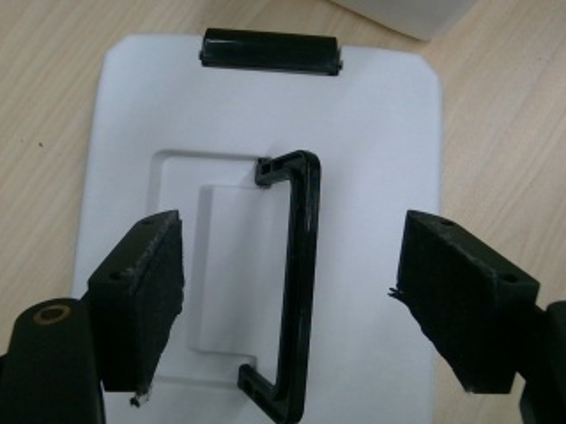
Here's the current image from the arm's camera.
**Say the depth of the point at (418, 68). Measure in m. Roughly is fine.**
0.20

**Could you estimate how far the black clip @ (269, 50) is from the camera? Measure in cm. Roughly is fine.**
19

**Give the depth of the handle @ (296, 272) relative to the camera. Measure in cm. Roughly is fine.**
15

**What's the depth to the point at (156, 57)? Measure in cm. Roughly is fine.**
19

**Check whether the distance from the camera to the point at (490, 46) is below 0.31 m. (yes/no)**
Yes.

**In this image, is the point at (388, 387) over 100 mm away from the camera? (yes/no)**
Yes.

